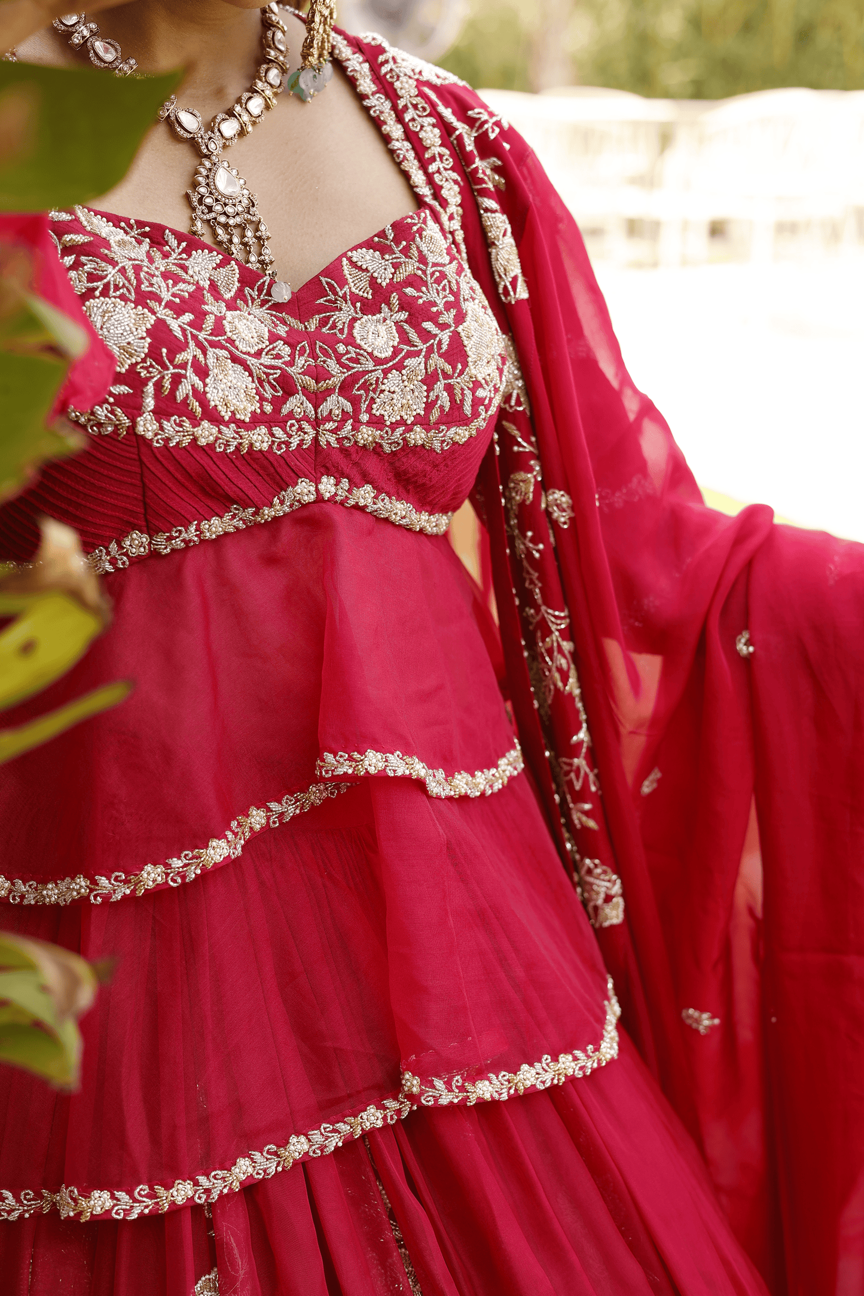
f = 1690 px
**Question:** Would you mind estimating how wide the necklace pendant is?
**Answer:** about 4.4 centimetres

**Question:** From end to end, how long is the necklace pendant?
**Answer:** about 8.0 centimetres

